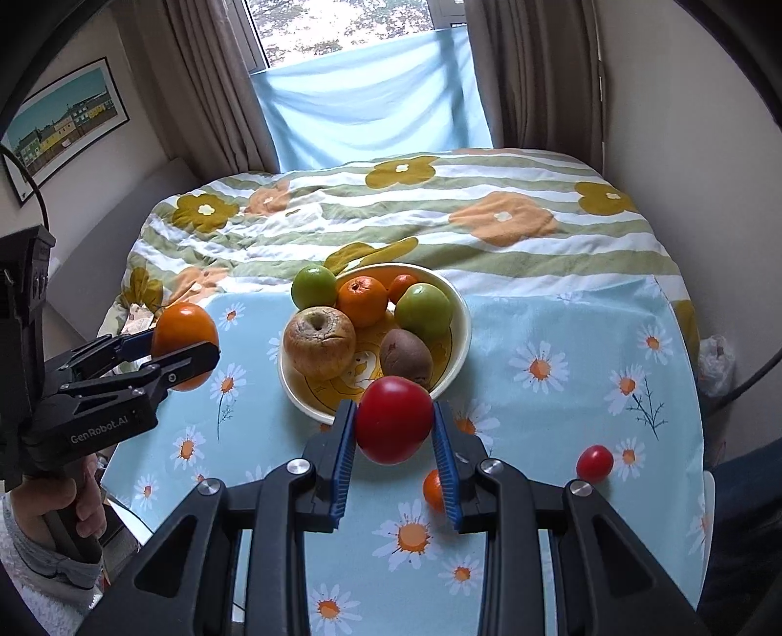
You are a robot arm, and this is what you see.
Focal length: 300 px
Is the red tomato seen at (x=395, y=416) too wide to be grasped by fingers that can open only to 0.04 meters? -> no
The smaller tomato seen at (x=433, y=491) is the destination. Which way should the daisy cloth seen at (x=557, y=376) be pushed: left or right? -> left
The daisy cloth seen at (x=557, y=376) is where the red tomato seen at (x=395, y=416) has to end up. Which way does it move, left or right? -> right
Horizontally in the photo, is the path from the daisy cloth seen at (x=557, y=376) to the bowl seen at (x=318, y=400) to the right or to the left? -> left
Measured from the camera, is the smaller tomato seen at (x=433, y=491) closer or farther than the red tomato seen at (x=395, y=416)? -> farther
